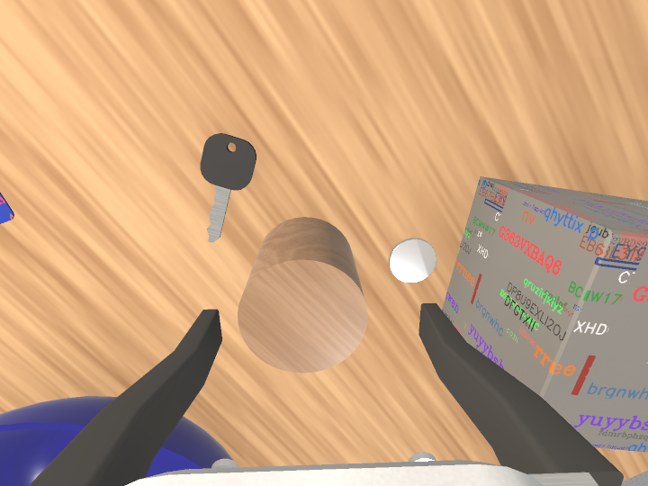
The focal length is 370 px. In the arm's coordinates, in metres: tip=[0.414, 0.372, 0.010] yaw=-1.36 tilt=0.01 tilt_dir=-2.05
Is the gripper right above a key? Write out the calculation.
Key: at (225, 174)
Spot straight below the gripper: (318, 277)
Offset right in the picture ≈ -0.040 m
Offset up in the picture ≈ 0.053 m
Picture right, in the arm's axes = (cos(yaw), sin(yaw)) = (cos(-1.36), sin(-1.36)) = (0.209, -0.978)
Picture up, in the arm's axes = (-sin(yaw), cos(yaw)) = (0.978, 0.209)
Move = offset right × picture right + offset up × picture up = -0.040 × (0.209, -0.978) + 0.053 × (0.978, 0.209) = (0.043, 0.050) m
Goal = tip + move = (0.414, 0.372) + (0.043, 0.050) = (0.457, 0.422) m
Length of the move = √(0.043² + 0.050²) = 0.066 m
Lined up (within 0.02 m)? 0.066 ≥ 0.02, so no
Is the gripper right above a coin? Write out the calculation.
Coin: at (412, 260)
Spot straight below the gripper: (318, 277)
Offset right in the picture ≈ 0.046 m
Offset up in the picture ≈ 0.009 m
Picture right, in the arm's axes = (cos(yaw), sin(yaw)) = (cos(-1.36), sin(-1.36)) = (0.209, -0.978)
Picture up, in the arm's axes = (-sin(yaw), cos(yaw)) = (0.978, 0.209)
Move = offset right × picture right + offset up × picture up = 0.046 × (0.209, -0.978) + 0.009 × (0.978, 0.209) = (0.018, -0.043) m
Goal = tip + move = (0.414, 0.372) + (0.018, -0.043) = (0.432, 0.329) m
Length of the move = √(0.018² + (-0.043)²) = 0.047 m
Lined up (within 0.02 m)? 0.047 ≥ 0.02, so no
